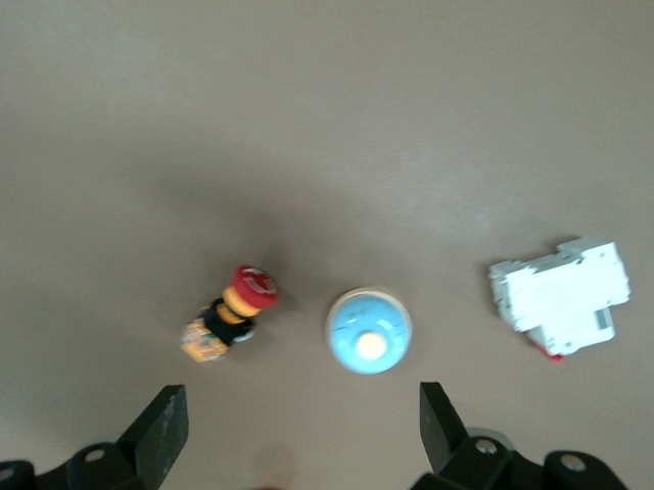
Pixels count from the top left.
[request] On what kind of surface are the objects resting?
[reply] A plain, greyish-beige surface
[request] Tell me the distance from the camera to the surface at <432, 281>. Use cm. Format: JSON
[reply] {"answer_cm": 30.8}
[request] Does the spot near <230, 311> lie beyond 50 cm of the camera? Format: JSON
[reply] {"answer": false}
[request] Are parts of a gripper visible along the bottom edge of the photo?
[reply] Yes, they are visible.
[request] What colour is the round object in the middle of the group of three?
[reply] The round object is light blue with a whitish centre.
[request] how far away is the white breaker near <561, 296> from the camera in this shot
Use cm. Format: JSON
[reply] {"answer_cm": 27.0}
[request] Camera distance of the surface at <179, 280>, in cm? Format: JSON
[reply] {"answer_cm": 32.1}
